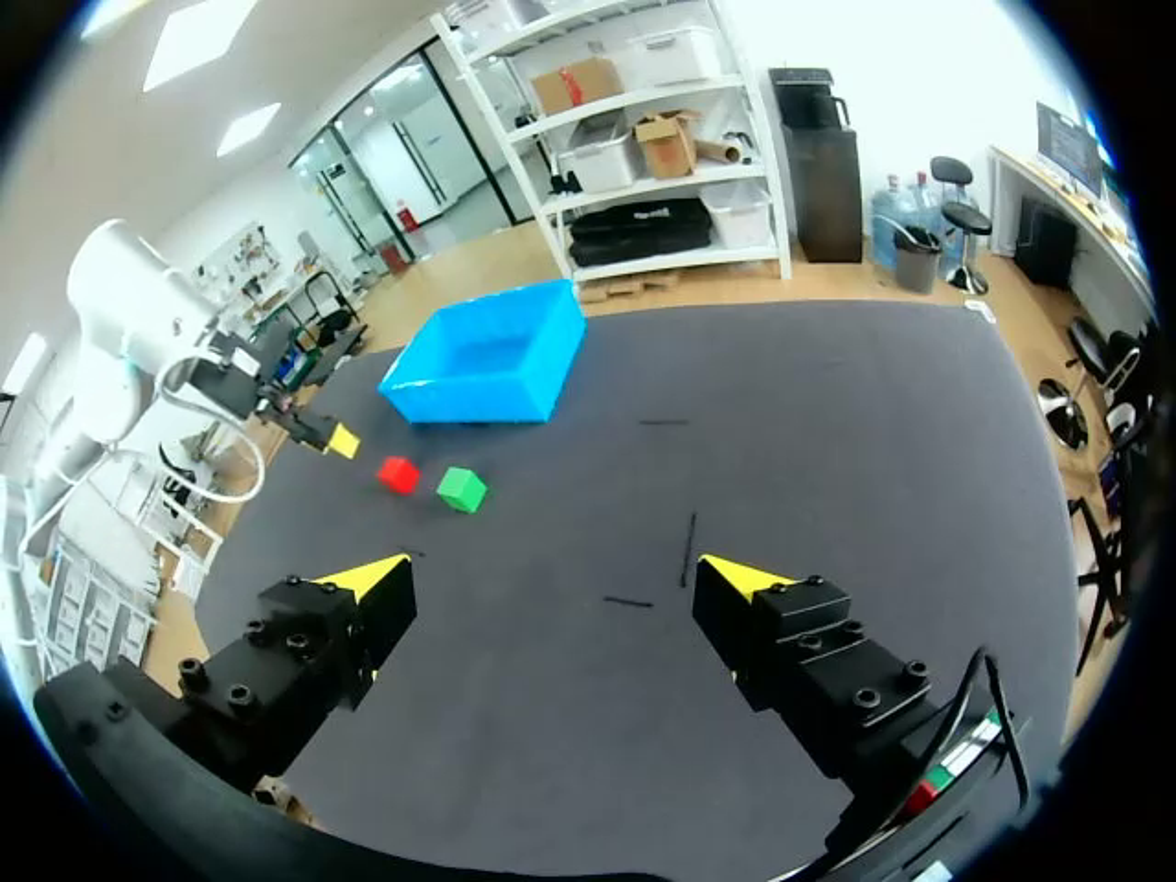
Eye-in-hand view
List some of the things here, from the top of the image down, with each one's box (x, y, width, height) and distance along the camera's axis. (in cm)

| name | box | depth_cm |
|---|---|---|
| cardboard box | [634, 110, 64, 68] | 117.8 |
| clear plastic storage box | [559, 110, 84, 83] | 131.2 |
| white metal shelf | [542, 160, 222, 57] | 125.2 |
| clear plastic storage box | [700, 180, 74, 68] | 137.4 |
| black bag | [570, 198, 141, 68] | 168.0 |
| white metal shelf | [573, 241, 208, 42] | 158.3 |
| blue plastic bin | [379, 279, 207, 144] | 51.9 |
| red cube | [377, 458, 44, 36] | 40.7 |
| green cube | [437, 467, 50, 47] | 34.9 |

